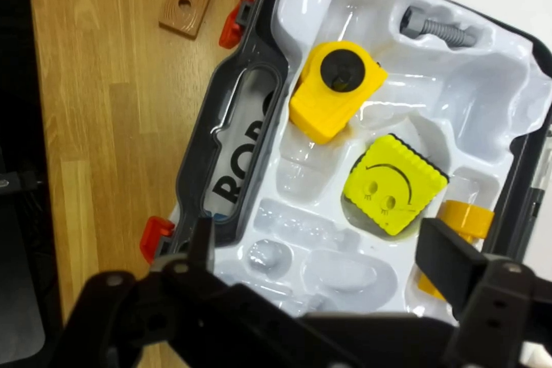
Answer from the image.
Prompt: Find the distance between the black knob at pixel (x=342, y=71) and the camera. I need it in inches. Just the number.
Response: 9.8

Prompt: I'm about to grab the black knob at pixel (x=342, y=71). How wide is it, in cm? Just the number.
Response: 3.0

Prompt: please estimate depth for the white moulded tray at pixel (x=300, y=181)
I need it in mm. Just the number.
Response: 258

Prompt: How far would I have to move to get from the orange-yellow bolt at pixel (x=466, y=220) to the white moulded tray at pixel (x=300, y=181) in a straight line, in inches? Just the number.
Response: 4.5

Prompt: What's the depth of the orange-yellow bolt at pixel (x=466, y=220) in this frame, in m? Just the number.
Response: 0.251

